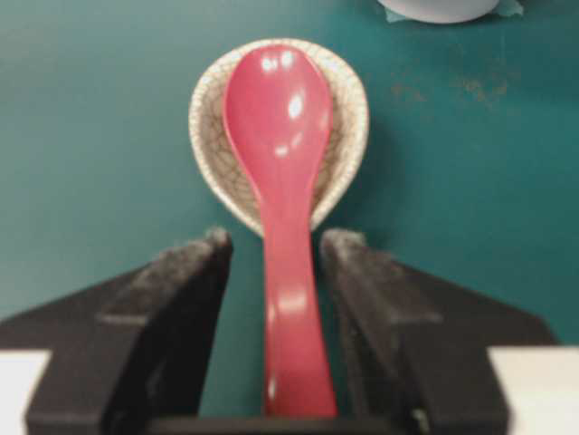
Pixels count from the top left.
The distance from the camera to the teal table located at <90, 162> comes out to 23.3 cm.
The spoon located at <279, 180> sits 19.5 cm from the camera.
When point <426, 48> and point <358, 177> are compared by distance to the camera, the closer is point <358, 177>.
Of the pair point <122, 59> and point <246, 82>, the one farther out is point <122, 59>.
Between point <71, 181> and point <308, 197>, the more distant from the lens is point <71, 181>.
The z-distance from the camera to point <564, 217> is 21.2 cm.
